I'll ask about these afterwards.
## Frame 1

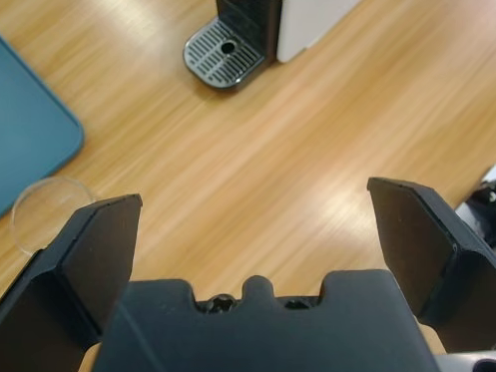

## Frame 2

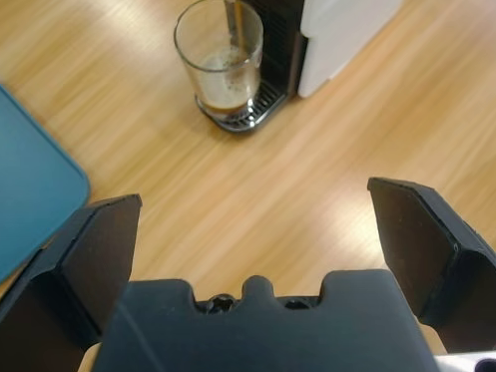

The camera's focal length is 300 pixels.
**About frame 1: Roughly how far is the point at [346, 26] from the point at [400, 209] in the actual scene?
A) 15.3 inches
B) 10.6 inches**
A

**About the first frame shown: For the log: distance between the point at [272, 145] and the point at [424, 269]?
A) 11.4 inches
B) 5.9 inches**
A

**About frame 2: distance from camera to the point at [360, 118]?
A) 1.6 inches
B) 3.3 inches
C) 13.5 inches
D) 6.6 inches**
C

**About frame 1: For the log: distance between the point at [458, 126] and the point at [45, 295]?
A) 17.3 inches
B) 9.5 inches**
A

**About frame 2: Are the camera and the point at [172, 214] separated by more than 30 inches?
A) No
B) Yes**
A

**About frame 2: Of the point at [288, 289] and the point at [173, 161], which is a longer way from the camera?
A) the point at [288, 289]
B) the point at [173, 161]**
B

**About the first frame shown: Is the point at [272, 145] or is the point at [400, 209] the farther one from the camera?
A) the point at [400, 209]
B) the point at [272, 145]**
B

